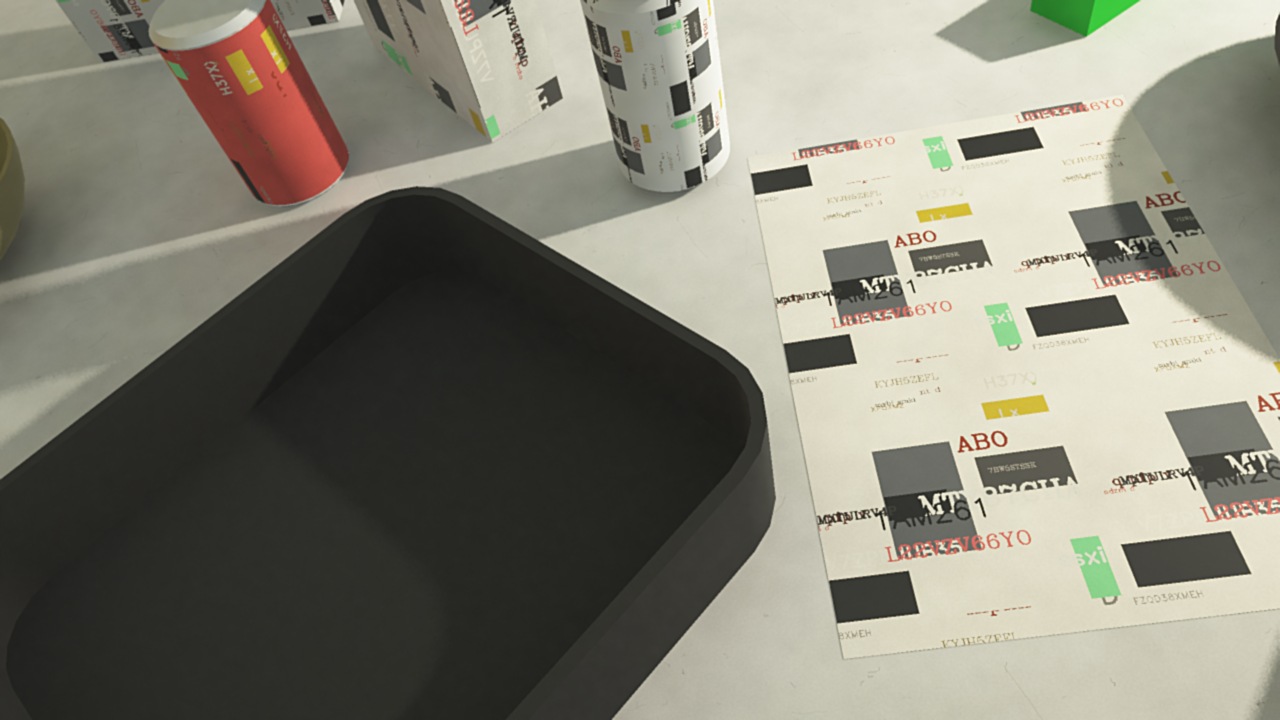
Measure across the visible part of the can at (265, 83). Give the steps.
Real span ≈ 6.5 cm
Edge pixels: (205, 122), (301, 60)
Span in the image = sqrt((301 - 205)^2 + (122 - 60)^2) = 114 px
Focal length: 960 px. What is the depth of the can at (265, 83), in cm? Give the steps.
Distance = focal length * real span / span in the image = 960 * 6.5 / 114 = 54.7 cm
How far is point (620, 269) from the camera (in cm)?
51.9
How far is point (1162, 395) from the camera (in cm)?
41.8
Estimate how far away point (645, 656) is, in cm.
36.9
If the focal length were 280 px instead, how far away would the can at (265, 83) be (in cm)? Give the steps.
Distance = focal length * real span / span in the image = 280 * 6.5 / 114 = 16.0 cm
